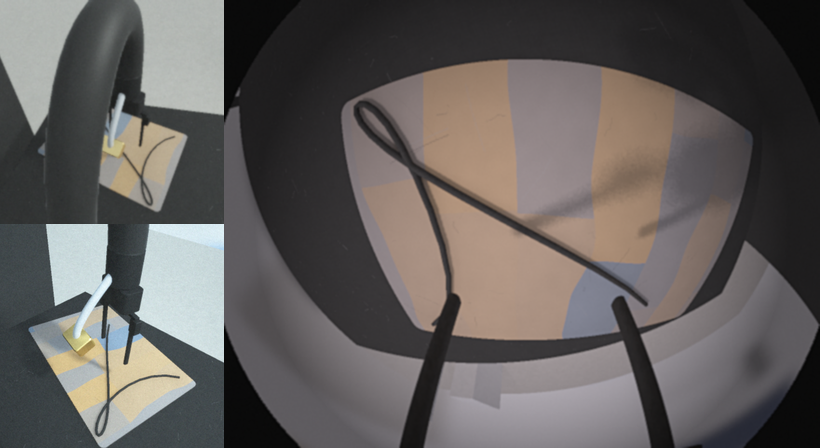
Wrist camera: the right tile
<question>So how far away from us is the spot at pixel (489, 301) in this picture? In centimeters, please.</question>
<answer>17.3</answer>
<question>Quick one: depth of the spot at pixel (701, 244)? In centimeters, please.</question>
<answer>14.2</answer>
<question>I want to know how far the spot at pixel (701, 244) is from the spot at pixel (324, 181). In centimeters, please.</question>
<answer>38.6</answer>
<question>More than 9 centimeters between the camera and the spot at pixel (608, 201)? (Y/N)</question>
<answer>Y.</answer>
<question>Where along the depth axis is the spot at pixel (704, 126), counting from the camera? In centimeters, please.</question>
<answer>9.1</answer>
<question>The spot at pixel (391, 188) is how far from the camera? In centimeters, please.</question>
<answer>12.1</answer>
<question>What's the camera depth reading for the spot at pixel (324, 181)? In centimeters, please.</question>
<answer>11.7</answer>
